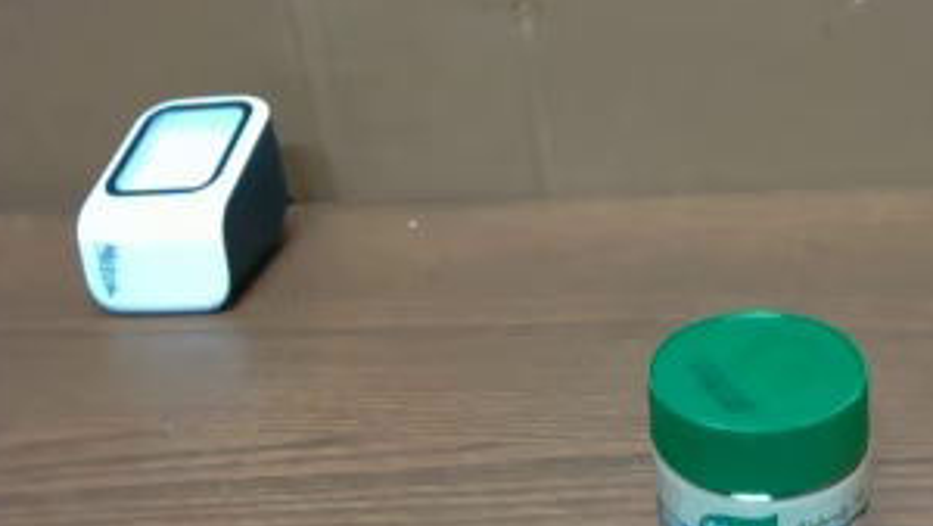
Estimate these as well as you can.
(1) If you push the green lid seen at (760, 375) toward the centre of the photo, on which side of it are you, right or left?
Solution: right
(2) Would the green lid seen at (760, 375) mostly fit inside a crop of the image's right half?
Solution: yes
